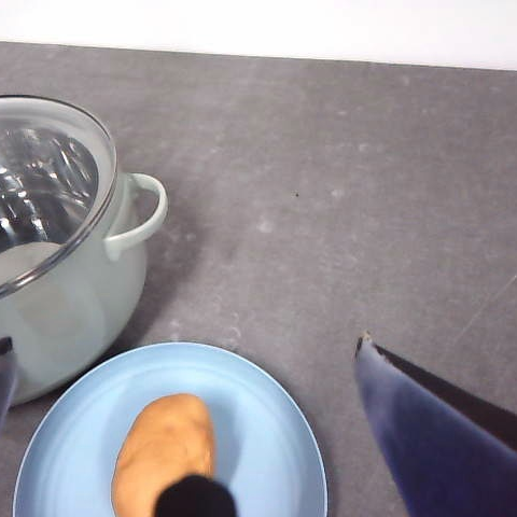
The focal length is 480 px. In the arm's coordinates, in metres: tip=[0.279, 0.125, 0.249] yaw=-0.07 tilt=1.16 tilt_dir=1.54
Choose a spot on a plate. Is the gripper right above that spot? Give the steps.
Plate: pixel (270, 467)
Going straight down, the gripper lands: below the picture
Error right in the picture ≈ 0.043 m
Error up in the picture ≈ 0.059 m
Picture right, in the arm's axes = (cos(yaw), sin(yaw)) = (cos(-0.07), sin(-0.07)) = (0.998, -0.070)
Picture up, in the arm's axes = (-sin(yaw), cos(yaw)) = (0.070, 0.998)
Move = error right × picture right + error up × picture up = 0.043 × (0.998, -0.070) + 0.059 × (0.070, 0.998) = (0.047, 0.056) m
Goal = tip + move = (0.279, 0.125) + (0.047, 0.056) = (0.326, 0.181) m
Distance to move = √(0.047² + 0.056²) = 0.073 m
Lined up (within 0.02 m)? 0.073 ≥ 0.02, so no
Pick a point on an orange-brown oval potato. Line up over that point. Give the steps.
Orange-brown oval potato: pixel (170, 441)
Going straight down, the gripper lands: below the picture
Error right in the picture ≈ -0.022 m
Error up in the picture ≈ 0.055 m
Picture right, in the arm's axes = (cos(yaw), sin(yaw)) = (cos(-0.07), sin(-0.07)) = (0.998, -0.070)
Picture up, in the arm's axes = (-sin(yaw), cos(yaw)) = (0.070, 0.998)
Move = error right × picture right + error up × picture up = -0.022 × (0.998, -0.070) + 0.055 × (0.070, 0.998) = (-0.018, 0.056) m
Goal = tip + move = (0.279, 0.125) + (-0.018, 0.056) = (0.261, 0.181) m
Distance to move = √((-0.018)² + 0.056²) = 0.059 m
Lined up to begin with (within 0.02 m)? 0.059 ≥ 0.02, so no
